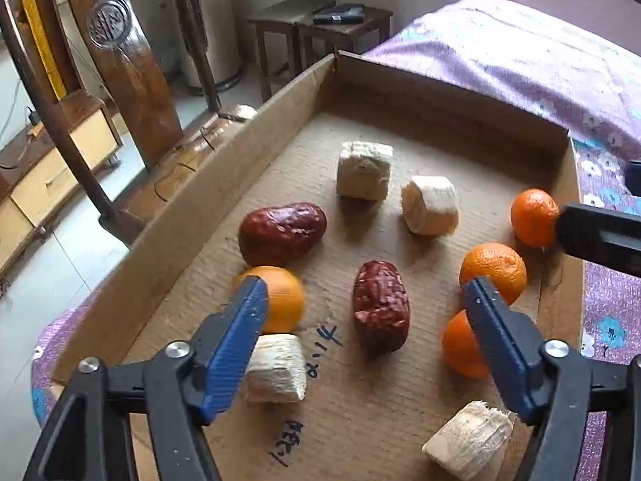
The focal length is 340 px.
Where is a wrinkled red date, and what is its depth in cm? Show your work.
Location: (382, 309)
Edges: (352, 309), (409, 304)
Size in pixels = √((409 - 352)² + (309 - 304)²) = 57 px
Physical size ≈ 2.5 cm
Distance = focal length × physical size / size in pixels = 340 × 2.5 / 57 = 14.9 cm
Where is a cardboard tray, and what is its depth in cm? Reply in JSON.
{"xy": [357, 473], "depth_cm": 10.8}
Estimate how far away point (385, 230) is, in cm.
19.5
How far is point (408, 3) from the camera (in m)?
1.287
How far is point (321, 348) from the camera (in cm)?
14.6
